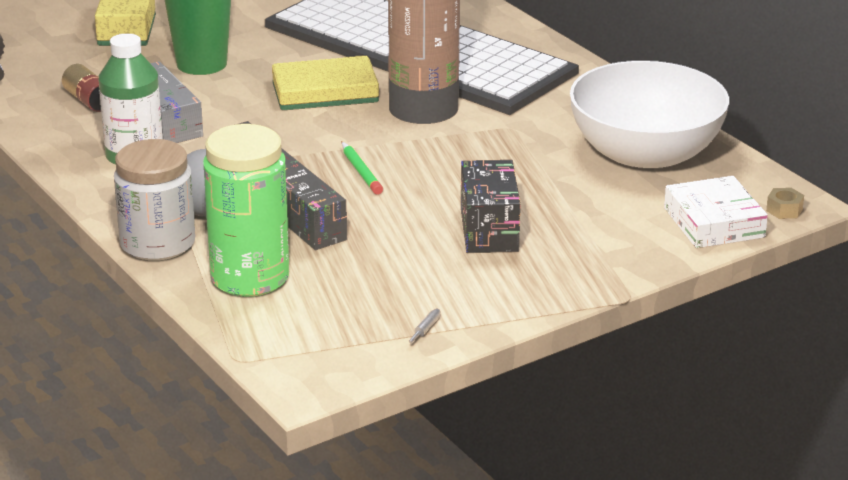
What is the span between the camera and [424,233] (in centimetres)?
195.1

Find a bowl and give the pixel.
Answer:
(648, 109)

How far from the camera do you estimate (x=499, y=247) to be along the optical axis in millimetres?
1917

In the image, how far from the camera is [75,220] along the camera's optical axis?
1.98 metres

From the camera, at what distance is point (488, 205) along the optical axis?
1893 mm

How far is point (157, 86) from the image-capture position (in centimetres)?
204.8

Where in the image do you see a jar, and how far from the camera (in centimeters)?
(246,210), 179.8 centimeters

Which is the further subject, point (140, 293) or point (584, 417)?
point (584, 417)

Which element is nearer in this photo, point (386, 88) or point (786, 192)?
point (786, 192)

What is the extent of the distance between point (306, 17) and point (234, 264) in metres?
0.59

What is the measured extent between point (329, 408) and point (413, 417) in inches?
57.41

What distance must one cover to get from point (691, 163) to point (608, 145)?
0.345 ft

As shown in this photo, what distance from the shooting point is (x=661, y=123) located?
2.13 m

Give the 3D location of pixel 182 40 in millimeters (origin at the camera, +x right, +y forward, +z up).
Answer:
(-268, 2227, 222)

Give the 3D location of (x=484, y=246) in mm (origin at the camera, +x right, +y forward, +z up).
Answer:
(58, 1916, -6)

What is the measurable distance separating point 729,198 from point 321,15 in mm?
612

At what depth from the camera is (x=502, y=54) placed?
7.410 ft

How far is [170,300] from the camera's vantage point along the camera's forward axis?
184.9 cm

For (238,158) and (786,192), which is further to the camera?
(786,192)
